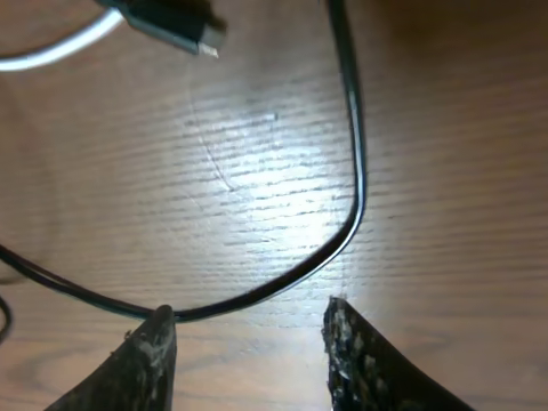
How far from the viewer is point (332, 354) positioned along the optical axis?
0.320 feet

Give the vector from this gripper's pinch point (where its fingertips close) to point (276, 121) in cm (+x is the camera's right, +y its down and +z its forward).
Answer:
(0.9, -6.2, 2.9)

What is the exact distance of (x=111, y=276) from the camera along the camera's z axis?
17.9 centimetres

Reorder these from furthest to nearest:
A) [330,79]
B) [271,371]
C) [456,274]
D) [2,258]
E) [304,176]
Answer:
[271,371] → [2,258] → [456,274] → [304,176] → [330,79]

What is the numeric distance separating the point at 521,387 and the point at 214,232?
17.3 centimetres

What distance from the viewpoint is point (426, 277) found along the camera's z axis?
15.9 centimetres

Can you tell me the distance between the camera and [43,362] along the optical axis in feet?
0.778

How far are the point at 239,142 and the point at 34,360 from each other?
0.734 ft

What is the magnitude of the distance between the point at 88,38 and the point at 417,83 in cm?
10.3

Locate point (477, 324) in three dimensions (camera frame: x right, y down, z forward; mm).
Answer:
(90, 53, 172)

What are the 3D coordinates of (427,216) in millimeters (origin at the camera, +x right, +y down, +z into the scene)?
(56, 4, 141)

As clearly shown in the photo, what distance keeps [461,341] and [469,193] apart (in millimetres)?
84

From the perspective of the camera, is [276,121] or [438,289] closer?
[276,121]

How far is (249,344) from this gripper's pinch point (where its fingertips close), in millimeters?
111

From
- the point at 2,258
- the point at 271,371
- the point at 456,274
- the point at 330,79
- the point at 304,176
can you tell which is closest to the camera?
the point at 330,79

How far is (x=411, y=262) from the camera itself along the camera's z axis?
0.505 ft

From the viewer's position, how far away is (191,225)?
154 millimetres

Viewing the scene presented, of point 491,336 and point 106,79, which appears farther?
point 491,336

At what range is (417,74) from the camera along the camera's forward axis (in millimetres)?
112

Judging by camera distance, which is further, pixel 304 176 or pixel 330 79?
pixel 304 176

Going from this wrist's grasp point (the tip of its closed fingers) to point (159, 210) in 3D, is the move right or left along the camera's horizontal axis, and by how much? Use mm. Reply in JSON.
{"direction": "left", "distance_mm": 40}

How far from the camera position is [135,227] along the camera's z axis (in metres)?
0.158

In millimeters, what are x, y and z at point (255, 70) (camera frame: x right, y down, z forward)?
(-6, -42, 115)

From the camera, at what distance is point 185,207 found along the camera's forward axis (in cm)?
14.9

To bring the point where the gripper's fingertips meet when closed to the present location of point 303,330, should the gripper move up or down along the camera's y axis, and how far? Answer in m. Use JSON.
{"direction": "down", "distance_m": 0.028}

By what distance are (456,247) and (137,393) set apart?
12.5 cm
